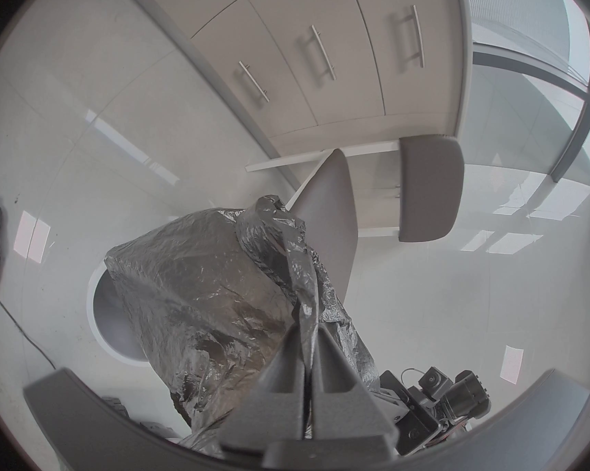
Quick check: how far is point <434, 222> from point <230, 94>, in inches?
~34.2 inches.
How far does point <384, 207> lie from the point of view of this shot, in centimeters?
~87.2 centimeters.
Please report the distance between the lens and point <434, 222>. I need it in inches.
~19.8 inches.
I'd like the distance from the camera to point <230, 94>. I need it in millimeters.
~530 millimeters.
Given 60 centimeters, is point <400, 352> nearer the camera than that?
No.
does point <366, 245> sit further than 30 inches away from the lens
Yes.
